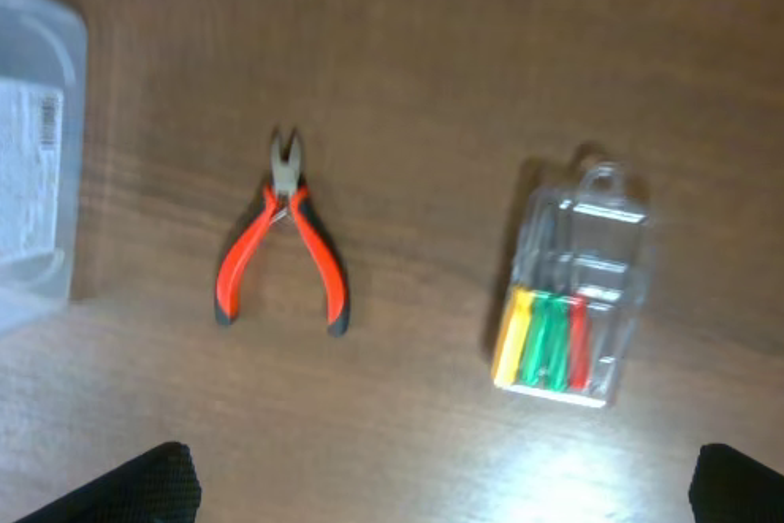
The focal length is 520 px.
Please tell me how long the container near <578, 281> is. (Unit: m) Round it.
roughly 0.13 metres
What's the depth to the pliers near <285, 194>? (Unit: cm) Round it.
roughly 28 centimetres
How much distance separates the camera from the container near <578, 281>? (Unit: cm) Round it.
roughly 28 centimetres
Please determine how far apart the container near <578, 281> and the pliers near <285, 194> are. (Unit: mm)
roughly 166 millimetres
